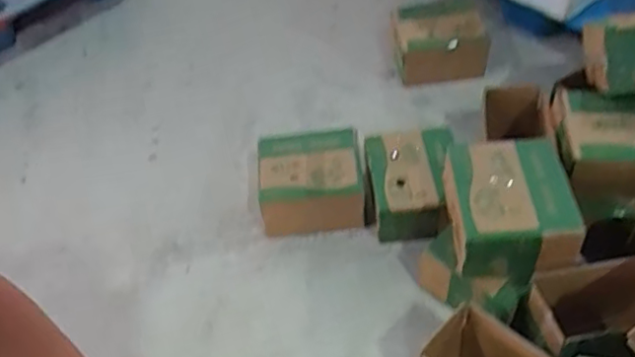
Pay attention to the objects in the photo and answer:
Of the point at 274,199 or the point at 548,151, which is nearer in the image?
the point at 548,151

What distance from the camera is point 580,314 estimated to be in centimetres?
122.9

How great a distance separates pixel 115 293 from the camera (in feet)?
4.473

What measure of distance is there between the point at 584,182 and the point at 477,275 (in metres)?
0.304

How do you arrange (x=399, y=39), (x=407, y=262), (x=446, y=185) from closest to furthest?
(x=446, y=185) < (x=407, y=262) < (x=399, y=39)

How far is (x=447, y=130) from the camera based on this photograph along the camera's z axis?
1.470m

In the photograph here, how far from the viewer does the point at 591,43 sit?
1527 millimetres

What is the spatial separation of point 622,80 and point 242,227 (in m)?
0.892

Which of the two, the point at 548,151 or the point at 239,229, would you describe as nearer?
the point at 548,151

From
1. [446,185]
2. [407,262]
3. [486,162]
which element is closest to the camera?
[486,162]

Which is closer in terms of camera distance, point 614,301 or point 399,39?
point 614,301

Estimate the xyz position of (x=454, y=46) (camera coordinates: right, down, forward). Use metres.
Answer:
(0.386, -0.372, 1.780)

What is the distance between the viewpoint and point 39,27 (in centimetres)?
202.5

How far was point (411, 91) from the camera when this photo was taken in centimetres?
188.9

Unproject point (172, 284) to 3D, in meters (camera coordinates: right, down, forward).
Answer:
(-0.324, 0.236, 1.404)

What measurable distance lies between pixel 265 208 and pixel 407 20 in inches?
27.46

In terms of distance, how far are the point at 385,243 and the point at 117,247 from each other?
60.8 cm

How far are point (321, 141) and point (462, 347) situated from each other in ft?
1.871

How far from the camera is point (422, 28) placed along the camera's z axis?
1.731 metres

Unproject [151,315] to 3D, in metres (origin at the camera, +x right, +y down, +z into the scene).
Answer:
(-0.354, 0.291, 1.341)

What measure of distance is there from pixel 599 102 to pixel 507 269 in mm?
454

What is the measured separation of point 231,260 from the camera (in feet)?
4.710

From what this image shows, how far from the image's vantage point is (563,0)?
1.749 metres
